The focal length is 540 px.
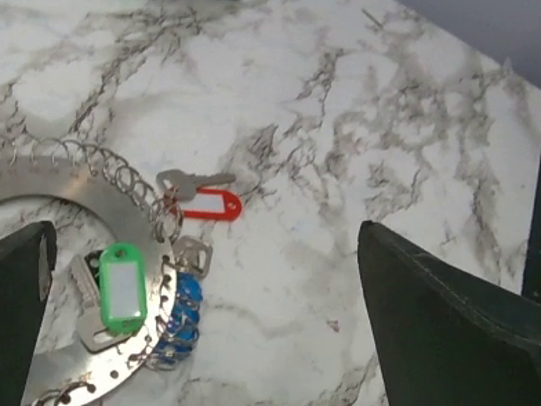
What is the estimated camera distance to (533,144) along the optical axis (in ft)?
1.711

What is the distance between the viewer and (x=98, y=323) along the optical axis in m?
0.257

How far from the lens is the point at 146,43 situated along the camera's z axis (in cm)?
39.8

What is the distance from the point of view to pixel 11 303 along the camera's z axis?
11.7 cm

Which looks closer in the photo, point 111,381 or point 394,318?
point 394,318

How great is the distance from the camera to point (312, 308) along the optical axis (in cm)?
31.7

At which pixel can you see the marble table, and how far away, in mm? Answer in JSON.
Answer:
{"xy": [405, 148], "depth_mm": 442}

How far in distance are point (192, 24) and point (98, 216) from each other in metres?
0.210

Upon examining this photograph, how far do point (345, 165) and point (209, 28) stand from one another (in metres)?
0.161

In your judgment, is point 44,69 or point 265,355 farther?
point 44,69

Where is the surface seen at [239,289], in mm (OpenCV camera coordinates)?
(-18, 48, 305)

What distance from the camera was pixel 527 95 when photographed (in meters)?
0.578

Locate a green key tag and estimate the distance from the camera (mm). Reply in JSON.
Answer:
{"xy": [122, 283], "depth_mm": 267}

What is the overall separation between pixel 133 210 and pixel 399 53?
34.0 cm

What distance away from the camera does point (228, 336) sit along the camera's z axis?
0.286m

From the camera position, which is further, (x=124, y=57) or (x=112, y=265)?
(x=124, y=57)

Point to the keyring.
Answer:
[80,192]

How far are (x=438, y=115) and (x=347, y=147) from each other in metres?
0.122

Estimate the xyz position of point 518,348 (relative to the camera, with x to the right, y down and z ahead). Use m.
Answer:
(0.032, 0.019, 0.074)

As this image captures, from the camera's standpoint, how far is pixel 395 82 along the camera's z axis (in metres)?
0.496
